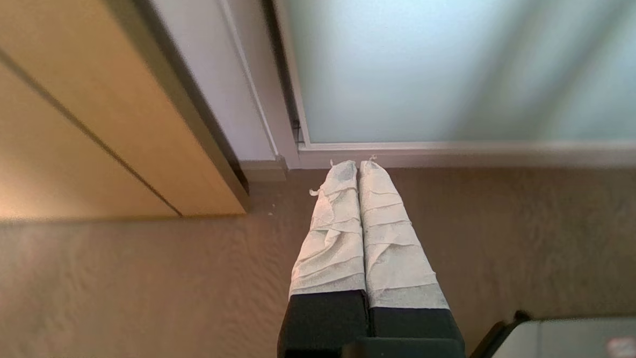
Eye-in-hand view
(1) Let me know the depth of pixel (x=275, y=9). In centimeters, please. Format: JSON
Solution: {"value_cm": 50.8}
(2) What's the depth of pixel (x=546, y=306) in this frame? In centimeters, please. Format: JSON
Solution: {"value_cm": 69.2}
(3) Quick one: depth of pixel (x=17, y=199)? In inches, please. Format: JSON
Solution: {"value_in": 28.9}
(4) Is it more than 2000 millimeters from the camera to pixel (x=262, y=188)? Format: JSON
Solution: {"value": false}
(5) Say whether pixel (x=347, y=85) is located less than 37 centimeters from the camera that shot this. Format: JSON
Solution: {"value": false}
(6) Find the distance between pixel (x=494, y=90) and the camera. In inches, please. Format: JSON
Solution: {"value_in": 25.7}
